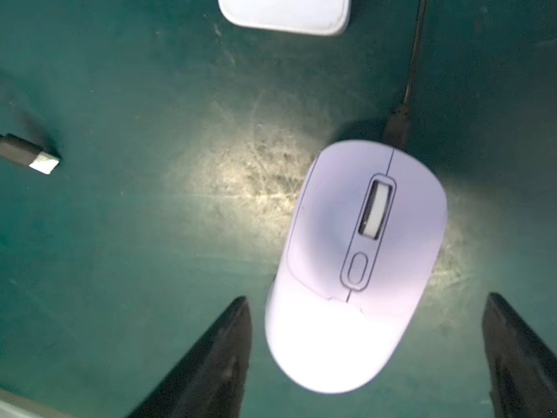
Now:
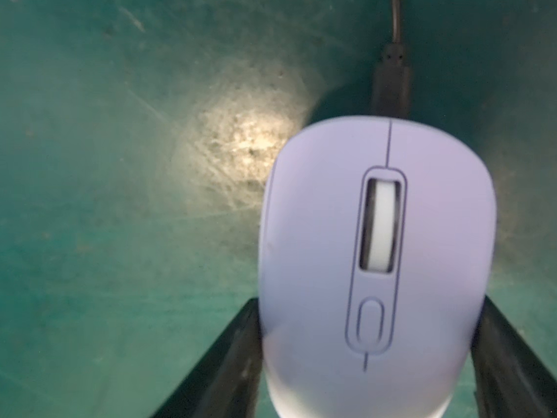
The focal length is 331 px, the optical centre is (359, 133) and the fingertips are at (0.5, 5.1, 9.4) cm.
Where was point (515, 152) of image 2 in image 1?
[460, 185]
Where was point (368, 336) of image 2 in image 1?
[354, 277]
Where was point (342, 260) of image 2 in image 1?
[348, 224]
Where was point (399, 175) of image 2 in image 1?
[392, 182]
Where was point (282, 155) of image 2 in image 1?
[320, 156]
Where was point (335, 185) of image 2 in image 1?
[352, 179]
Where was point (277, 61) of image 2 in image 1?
[315, 99]
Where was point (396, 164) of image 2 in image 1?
[392, 175]
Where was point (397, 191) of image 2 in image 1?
[389, 191]
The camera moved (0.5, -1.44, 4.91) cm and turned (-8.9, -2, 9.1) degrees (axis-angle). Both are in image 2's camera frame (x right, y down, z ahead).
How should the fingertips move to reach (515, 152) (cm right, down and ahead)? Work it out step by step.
Same point in image 1: (460, 185)
Lens distortion: small
Corrected for the turn = (460, 185) rotated by (8.9, 2, -9.1) degrees = (475, 116)
Parallax in x = 475 - 515 = -40 px
Pixels from centre = 475 - 359 = 116 px
Depth = (focal length * move right - pixels from centre * move ahead) / parallax = (331 * 0.5 - 116 * 4.91) / (-40) = (165.5 - 569.56) / (-40) = -404.06 / (-40) = 10.1 cm
Right of the camera = (x - centre x) * depth / focal length = (515 - 359) * 10.1 / 331 = 4.8 cm
Down from the camera = (y - centre y) * depth / focal length = (152 - 133) * 10.1 / 331 = 0.6 cm
From the fingertips = (right, down, depth) - fingertips = (4.8, 0.6, 10.1) - (0.5, 5.1, 9.4) = (4.3, -4.5, 0.7) cm
Between the fingers? no
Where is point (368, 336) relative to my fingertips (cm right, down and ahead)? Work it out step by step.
Same point in image 1: (354, 277)
Lens distortion: small
Corrected for the turn = (354, 277) rotated by (8.9, 2, -9.1) degrees = (383, 218)
Parallax in y = 218 - 336 = -118 px
Pixels from centre = 218 - 133 = 85 px
Depth = (focal length * move down - pixels from centre * move ahead) / parallax = (331 * (-1.44) - 85 * 4.91) / (-118) = (-476.64 - 417.35) / (-118) = -893.99 / (-118) = 7.6 cm
Right of the camera: about 0.2 cm
Down from the camera: about 4.3 cm
From the fingertips = (right, down, depth) - fingertips = (0.2, 4.3, 7.6) - (0.5, 5.1, 9.4) = (-0.3, -0.8, -1.8) cm
Between the fingers? maybe
